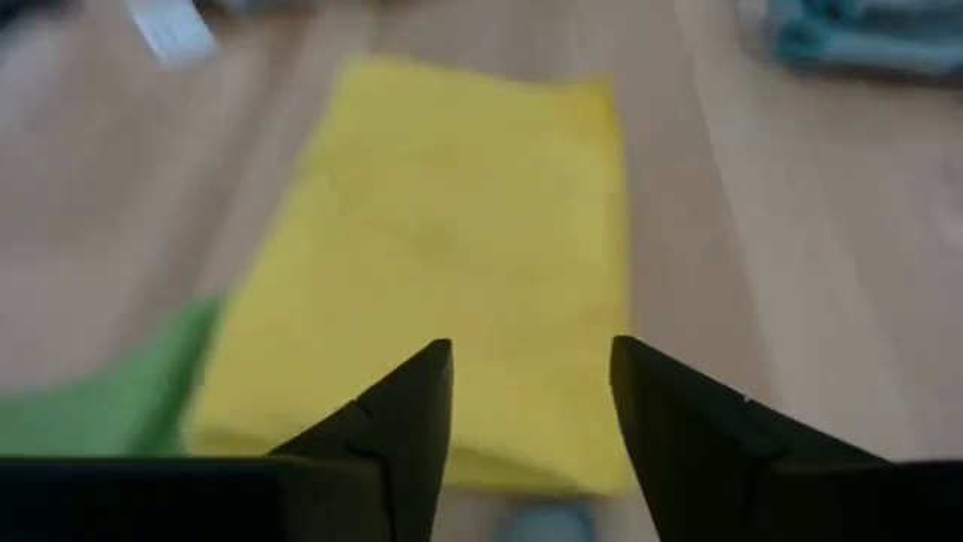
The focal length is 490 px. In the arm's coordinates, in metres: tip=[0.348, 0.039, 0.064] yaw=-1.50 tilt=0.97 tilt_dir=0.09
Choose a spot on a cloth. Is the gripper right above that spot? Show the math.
Cloth: at (112, 414)
Spot straight below the gripper: (520, 436)
Offset right in the image: about -0.141 m
Offset up in the image: about 0.008 m
Image right, in the arm's axes = (cos(yaw), sin(yaw)) = (cos(-1.50), sin(-1.50)) = (0.071, -0.997)
Image up, in the arm's axes = (-sin(yaw), cos(yaw)) = (0.997, 0.071)
Move = offset right * image right + offset up * image up = -0.141 * (0.071, -0.997) + 0.008 * (0.997, 0.071) = (-0.002, 0.141) m
New position = tip + move = (0.348, 0.039) + (-0.002, 0.141) = (0.346, 0.180) m
Length of the move = sqrt((-0.002)^2 + 0.141^2) = 0.141 m
Lined up (within 0.02 m)? 0.141 >= 0.02, so no
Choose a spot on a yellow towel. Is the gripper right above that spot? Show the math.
Yellow towel: at (449, 235)
Spot straight below the gripper: (520, 436)
Offset right in the image: about -0.026 m
Offset up in the image: about 0.079 m
Image right, in the arm's axes = (cos(yaw), sin(yaw)) = (cos(-1.50), sin(-1.50)) = (0.071, -0.997)
Image up, in the arm's axes = (-sin(yaw), cos(yaw)) = (0.997, 0.071)
Move = offset right * image right + offset up * image up = -0.026 * (0.071, -0.997) + 0.079 * (0.997, 0.071) = (0.077, 0.032) m
New position = tip + move = (0.348, 0.039) + (0.077, 0.032) = (0.425, 0.071) m
Length of the move = sqrt(0.077^2 + 0.032^2) = 0.083 m
Lined up (within 0.02 m)? 0.083 >= 0.02, so no
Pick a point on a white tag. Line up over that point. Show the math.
White tag: at (175, 30)
Spot straight below the gripper: (520, 436)
Offset right in the image: about -0.207 m
Offset up in the image: about 0.252 m
Image right, in the arm's axes = (cos(yaw), sin(yaw)) = (cos(-1.50), sin(-1.50)) = (0.071, -0.997)
Image up, in the arm's axes = (-sin(yaw), cos(yaw)) = (0.997, 0.071)
Move = offset right * image right + offset up * image up = -0.207 * (0.071, -0.997) + 0.252 * (0.997, 0.071) = (0.237, 0.224) m
New position = tip + move = (0.348, 0.039) + (0.237, 0.224) = (0.585, 0.263) m
Length of the move = sqrt(0.237^2 + 0.224^2) = 0.326 m
Lined up before moving (within 0.02 m)? 0.326 >= 0.02, so no
